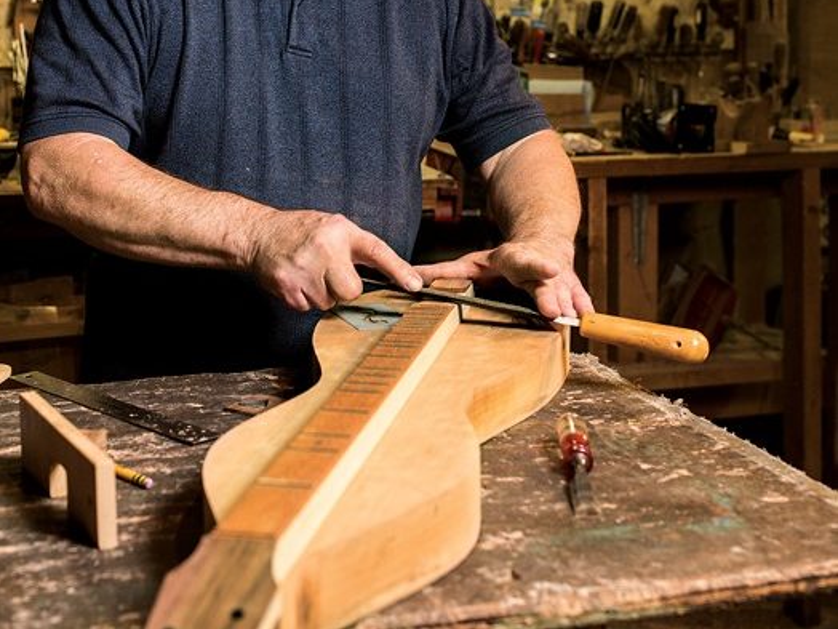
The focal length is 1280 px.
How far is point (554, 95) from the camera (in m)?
3.85
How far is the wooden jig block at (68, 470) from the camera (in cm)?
119.0
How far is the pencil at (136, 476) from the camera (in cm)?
129.3
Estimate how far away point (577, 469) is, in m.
1.29
